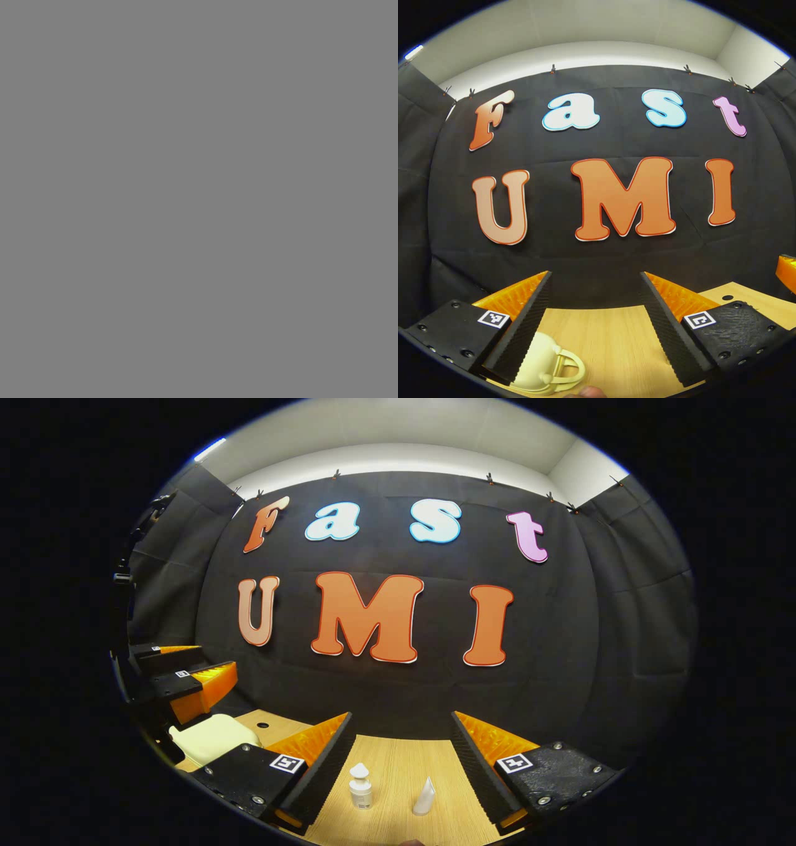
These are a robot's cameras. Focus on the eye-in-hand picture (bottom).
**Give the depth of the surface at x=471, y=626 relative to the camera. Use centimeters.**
The surface at x=471, y=626 sits about 60.1cm away.

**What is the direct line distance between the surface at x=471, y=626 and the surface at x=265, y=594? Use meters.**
Roughly 0.742m in a straight line.

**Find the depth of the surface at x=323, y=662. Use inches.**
Roughly 24.9in.

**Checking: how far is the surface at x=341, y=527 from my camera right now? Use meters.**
It's about 0.636m away.

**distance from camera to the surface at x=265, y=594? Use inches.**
Around 24.7in.

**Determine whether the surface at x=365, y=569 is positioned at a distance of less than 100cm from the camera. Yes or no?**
yes

